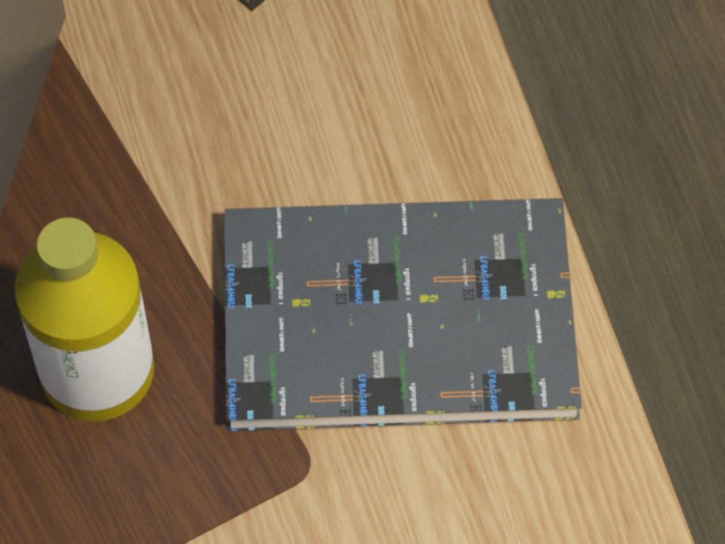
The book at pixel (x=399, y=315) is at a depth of 129 centimetres.
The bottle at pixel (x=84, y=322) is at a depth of 118 centimetres.
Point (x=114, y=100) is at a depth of 138 centimetres.
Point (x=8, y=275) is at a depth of 132 centimetres.
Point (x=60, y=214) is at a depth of 134 centimetres.
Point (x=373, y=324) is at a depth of 128 centimetres.
